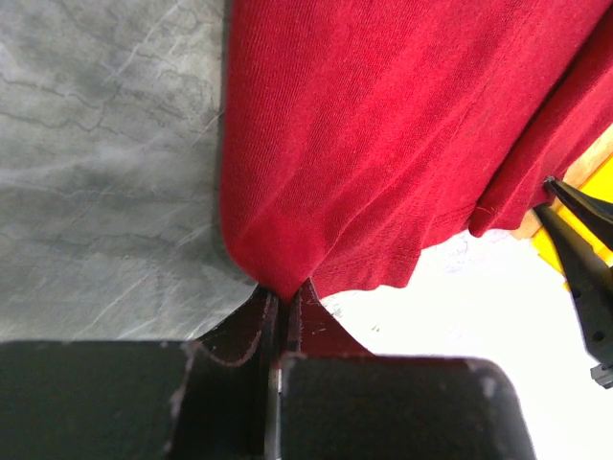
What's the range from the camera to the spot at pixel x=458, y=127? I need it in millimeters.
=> 152 mm.
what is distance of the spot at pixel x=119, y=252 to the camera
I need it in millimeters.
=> 100 mm.
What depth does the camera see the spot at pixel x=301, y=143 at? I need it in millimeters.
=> 108 mm.
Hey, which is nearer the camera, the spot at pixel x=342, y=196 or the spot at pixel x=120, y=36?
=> The spot at pixel x=120, y=36.
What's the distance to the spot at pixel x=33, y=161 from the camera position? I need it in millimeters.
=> 73 mm.
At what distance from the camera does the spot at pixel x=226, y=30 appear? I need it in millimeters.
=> 77 mm.
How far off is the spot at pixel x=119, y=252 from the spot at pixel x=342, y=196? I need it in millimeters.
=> 75 mm.
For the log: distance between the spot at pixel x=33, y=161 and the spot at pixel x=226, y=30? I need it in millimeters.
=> 47 mm.
